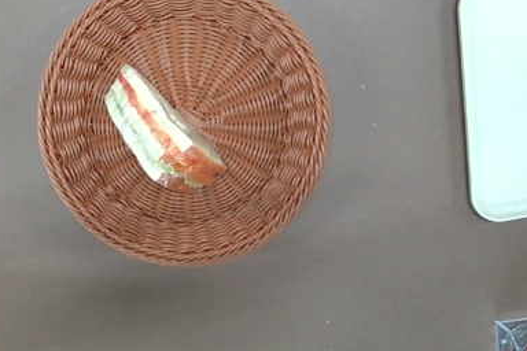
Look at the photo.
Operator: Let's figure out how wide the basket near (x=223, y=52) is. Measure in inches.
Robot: 11.5 inches, roughly.
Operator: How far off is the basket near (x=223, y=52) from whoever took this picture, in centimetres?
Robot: 55.6 centimetres or so.
